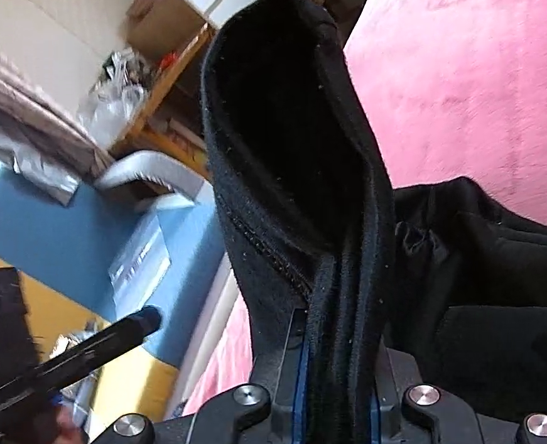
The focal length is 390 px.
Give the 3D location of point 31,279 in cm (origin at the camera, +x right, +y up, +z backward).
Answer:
(-80.1, -18.4, -107.9)

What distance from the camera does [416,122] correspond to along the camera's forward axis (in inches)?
13.93

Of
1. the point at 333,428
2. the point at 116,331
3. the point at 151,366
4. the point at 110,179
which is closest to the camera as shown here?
the point at 333,428

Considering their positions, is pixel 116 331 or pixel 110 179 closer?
pixel 116 331

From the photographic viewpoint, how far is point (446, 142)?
31.2cm

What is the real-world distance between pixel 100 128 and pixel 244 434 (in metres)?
1.271

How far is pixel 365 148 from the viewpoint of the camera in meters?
0.096

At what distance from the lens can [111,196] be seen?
1269mm

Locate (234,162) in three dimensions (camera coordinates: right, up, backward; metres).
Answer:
(-0.011, 0.016, -0.107)

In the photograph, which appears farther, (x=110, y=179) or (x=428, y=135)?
(x=110, y=179)

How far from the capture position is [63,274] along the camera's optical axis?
1.147 metres

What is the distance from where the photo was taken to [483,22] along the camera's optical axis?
1.157 ft

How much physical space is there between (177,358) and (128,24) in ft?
4.960

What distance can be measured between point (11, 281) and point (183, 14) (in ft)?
4.396

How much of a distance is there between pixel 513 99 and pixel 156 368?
762 mm

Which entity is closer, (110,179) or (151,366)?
(151,366)

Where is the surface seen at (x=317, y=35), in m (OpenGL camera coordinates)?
(0.010, 0.047, -0.090)

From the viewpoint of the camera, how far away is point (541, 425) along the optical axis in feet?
0.186

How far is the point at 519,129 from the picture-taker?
10.20 inches

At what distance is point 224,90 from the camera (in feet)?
0.341

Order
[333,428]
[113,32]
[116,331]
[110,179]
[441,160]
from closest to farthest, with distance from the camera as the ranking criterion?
[333,428] < [116,331] < [441,160] < [110,179] < [113,32]

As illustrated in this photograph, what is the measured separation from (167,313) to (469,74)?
69.8cm

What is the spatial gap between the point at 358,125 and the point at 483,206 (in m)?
0.174
